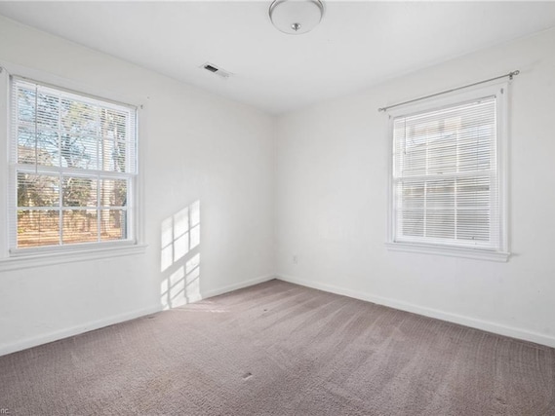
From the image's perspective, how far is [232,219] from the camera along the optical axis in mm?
3983

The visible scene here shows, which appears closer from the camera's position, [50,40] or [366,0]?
[366,0]

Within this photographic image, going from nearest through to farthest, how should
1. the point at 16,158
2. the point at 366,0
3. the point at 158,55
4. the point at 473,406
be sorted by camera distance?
the point at 473,406
the point at 366,0
the point at 16,158
the point at 158,55

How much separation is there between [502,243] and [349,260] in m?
1.66

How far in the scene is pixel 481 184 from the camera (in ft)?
8.62

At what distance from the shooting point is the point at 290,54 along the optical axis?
271 centimetres

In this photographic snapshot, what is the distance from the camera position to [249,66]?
298 centimetres

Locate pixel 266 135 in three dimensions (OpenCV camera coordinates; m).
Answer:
(-0.17, -1.17, 4.45)

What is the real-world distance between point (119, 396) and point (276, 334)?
128 cm

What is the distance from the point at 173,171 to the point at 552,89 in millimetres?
3785

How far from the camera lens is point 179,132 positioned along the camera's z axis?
11.0 feet

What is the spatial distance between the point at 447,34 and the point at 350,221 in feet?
7.18

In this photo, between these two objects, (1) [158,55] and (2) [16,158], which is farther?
(1) [158,55]

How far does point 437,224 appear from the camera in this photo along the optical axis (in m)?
2.91

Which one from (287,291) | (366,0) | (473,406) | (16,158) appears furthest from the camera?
(287,291)

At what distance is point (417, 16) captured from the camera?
213 centimetres

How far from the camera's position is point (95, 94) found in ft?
8.97

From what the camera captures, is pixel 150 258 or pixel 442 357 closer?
pixel 442 357

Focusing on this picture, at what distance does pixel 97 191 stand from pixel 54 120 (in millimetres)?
710

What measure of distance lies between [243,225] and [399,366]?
8.82ft

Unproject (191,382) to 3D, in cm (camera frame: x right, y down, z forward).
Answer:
(-59, 121, 193)

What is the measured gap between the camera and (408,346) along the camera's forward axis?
7.70 ft

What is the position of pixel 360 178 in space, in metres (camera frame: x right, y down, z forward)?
(1.08, -0.38, 3.51)
